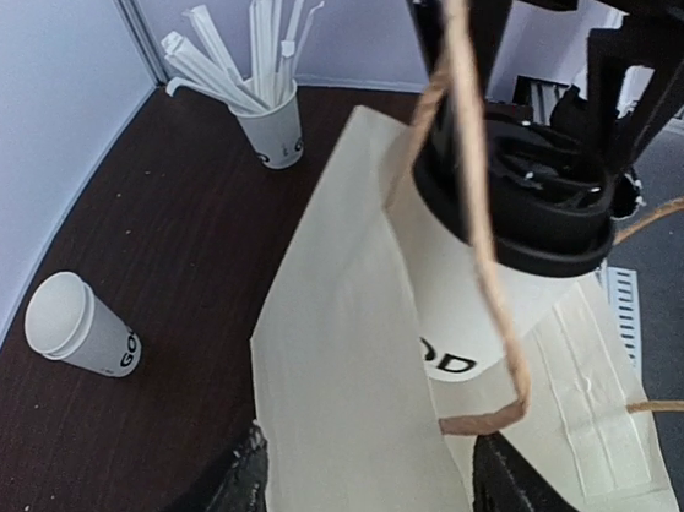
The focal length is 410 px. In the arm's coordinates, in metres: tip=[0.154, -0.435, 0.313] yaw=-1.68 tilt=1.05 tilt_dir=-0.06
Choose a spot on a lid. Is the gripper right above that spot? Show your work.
Lid: pixel (57, 305)
Spot straight below the gripper: (398, 479)
Gap right in the picture ≈ -0.333 m
Gap up in the picture ≈ 0.123 m
Picture right, in the arm's axes = (cos(yaw), sin(yaw)) = (cos(-1.68), sin(-1.68)) = (-0.109, -0.994)
Picture up, in the arm's axes = (-sin(yaw), cos(yaw)) = (0.994, -0.109)
Move = gap right × picture right + gap up × picture up = -0.333 × (-0.109, -0.994) + 0.123 × (0.994, -0.109) = (0.159, 0.318) m
Target = tip + move = (0.154, -0.435) + (0.159, 0.318) = (0.313, -0.117) m
Distance to move = √(0.159² + 0.318²) = 0.356 m
Lined up (within 0.02 m)? 0.356 ≥ 0.02, so no
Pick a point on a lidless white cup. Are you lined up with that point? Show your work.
Lidless white cup: pixel (70, 327)
Spot straight below the gripper: (398, 479)
Gap right in the picture ≈ -0.301 m
Gap up in the picture ≈ 0.101 m
Picture right, in the arm's axes = (cos(yaw), sin(yaw)) = (cos(-1.68), sin(-1.68)) = (-0.109, -0.994)
Picture up, in the arm's axes = (-sin(yaw), cos(yaw)) = (0.994, -0.109)
Move = gap right × picture right + gap up × picture up = -0.301 × (-0.109, -0.994) + 0.101 × (0.994, -0.109) = (0.133, 0.288) m
Target = tip + move = (0.154, -0.435) + (0.133, 0.288) = (0.287, -0.147) m
Distance to move = √(0.133² + 0.288²) = 0.317 m
Lined up (within 0.02 m)? 0.317 ≥ 0.02, so no
